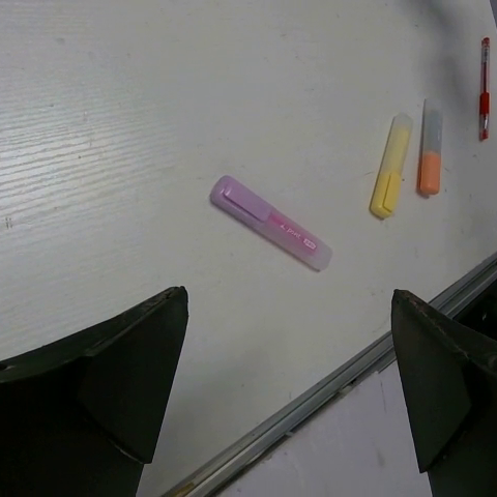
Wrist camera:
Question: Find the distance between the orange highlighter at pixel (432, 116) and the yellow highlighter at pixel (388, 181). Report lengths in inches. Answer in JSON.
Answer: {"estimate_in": 4.7}

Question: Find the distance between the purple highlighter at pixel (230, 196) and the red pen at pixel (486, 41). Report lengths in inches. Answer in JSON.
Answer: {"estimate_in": 18.5}

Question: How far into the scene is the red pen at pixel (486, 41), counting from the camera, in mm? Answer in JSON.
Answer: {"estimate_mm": 556}

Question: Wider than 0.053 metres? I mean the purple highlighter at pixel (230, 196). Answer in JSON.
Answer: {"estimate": false}

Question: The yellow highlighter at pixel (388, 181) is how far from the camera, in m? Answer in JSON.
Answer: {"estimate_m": 0.406}

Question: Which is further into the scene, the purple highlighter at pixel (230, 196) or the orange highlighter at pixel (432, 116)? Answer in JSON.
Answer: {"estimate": "orange highlighter"}

